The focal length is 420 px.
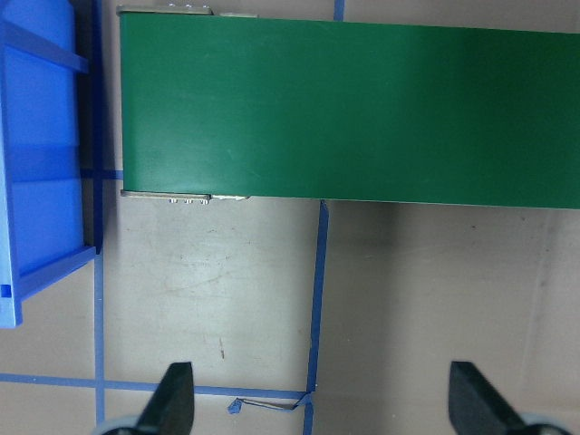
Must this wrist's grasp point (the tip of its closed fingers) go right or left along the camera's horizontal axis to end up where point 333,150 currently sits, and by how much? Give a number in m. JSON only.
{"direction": "right", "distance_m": 0.024}

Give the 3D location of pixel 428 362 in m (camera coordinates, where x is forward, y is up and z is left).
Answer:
(0.474, -0.162, -0.153)

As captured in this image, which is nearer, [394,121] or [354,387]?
[394,121]

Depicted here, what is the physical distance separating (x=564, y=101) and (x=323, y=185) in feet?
0.726

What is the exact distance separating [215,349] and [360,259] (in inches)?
7.49

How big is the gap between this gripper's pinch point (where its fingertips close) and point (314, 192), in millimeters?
230

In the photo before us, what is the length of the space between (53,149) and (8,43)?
10.4 centimetres

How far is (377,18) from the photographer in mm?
418

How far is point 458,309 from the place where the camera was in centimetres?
46.5

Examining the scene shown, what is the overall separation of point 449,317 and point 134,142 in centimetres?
37.2

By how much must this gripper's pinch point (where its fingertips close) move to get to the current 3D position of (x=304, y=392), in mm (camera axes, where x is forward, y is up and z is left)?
(318, -140, -2)

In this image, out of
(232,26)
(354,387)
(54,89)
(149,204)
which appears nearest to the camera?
(232,26)

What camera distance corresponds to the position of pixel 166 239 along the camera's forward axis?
45.2 centimetres

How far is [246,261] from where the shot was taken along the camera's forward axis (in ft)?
1.495

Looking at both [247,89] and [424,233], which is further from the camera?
[424,233]

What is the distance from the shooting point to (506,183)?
0.374m

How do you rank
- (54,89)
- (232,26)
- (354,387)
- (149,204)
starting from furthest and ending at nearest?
1. (354,387)
2. (149,204)
3. (54,89)
4. (232,26)

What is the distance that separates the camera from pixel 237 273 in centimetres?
45.8

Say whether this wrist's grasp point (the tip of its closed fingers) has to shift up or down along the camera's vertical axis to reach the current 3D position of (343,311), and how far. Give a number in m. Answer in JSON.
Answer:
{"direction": "down", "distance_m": 0.044}

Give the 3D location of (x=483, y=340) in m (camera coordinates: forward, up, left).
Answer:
(0.471, -0.136, -0.214)

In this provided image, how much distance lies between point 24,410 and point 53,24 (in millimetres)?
419

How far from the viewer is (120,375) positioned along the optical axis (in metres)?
0.475

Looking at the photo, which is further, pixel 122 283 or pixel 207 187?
pixel 122 283

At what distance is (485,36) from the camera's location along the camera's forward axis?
1.171 feet

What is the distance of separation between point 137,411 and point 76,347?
0.101 m

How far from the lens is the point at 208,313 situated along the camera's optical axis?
0.465 m

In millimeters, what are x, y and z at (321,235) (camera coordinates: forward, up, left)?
(452, -17, -31)
